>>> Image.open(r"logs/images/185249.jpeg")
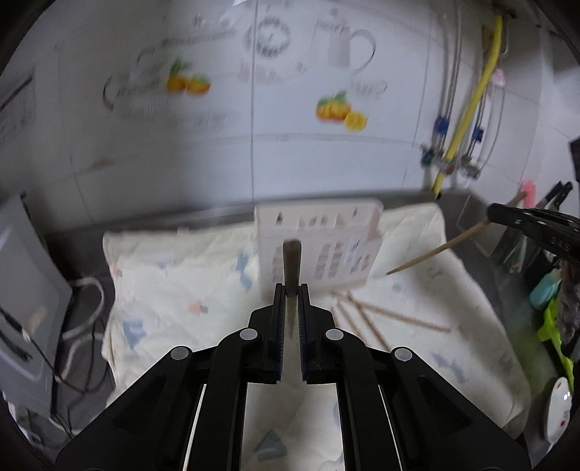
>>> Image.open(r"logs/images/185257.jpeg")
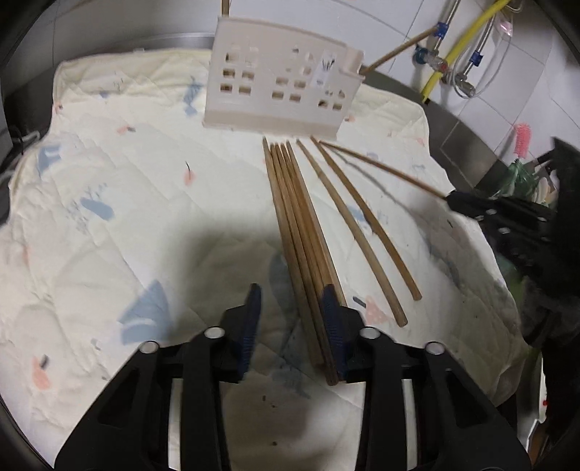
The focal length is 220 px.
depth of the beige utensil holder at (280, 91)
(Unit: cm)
roughly 22.4 cm
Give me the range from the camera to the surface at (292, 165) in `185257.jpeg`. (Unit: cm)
roughly 23.2 cm
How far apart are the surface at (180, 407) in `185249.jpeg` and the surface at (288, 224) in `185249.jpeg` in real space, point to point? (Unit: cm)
roughly 30.0 cm
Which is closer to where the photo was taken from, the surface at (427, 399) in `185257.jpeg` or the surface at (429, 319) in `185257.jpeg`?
the surface at (427, 399) in `185257.jpeg`
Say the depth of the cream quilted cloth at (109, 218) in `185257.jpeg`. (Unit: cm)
roughly 14.0 cm
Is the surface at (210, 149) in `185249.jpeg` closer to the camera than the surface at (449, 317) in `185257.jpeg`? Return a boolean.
false
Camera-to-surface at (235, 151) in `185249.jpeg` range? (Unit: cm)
roughly 32.4 cm
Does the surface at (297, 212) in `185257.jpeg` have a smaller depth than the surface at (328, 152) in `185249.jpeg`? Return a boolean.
true
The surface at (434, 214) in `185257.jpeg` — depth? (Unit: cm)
roughly 27.6 cm
